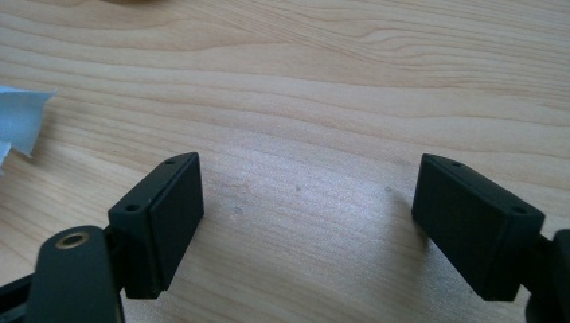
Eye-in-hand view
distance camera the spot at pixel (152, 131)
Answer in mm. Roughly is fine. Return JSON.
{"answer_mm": 116}
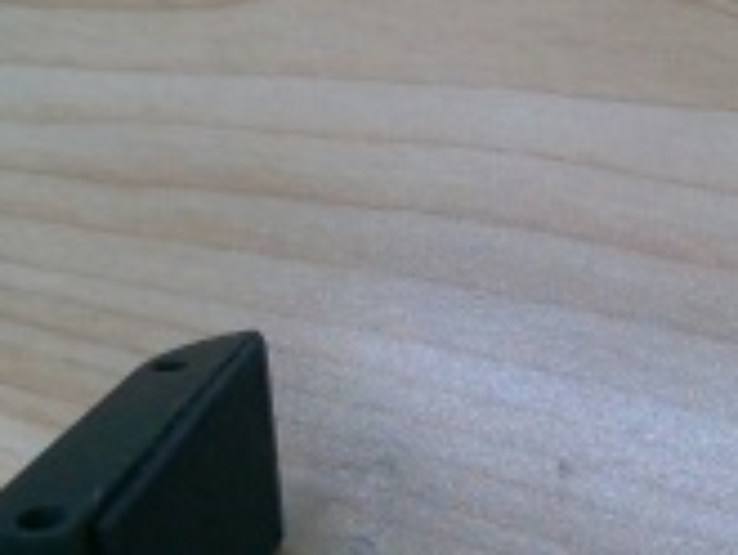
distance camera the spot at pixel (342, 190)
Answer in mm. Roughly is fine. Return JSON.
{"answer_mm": 125}
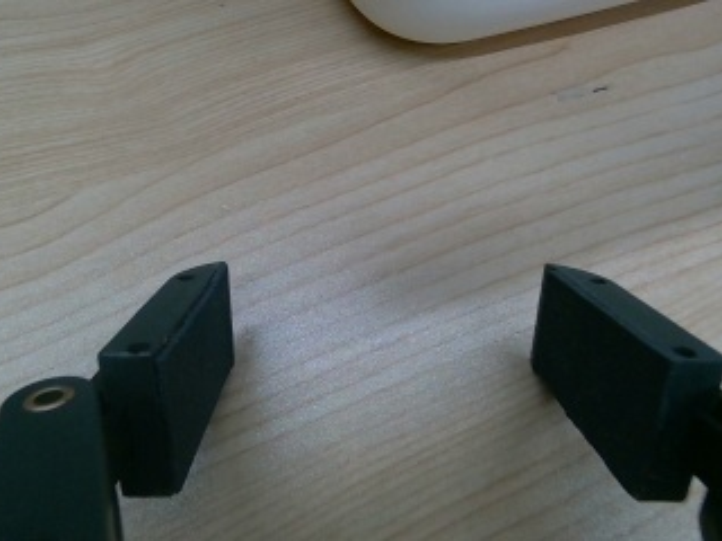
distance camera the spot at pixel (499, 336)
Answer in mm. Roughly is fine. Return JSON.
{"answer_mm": 110}
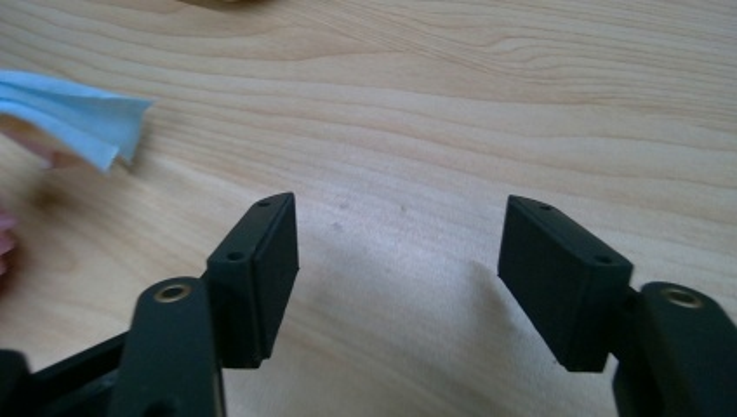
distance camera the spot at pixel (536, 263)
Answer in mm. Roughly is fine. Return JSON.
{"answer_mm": 82}
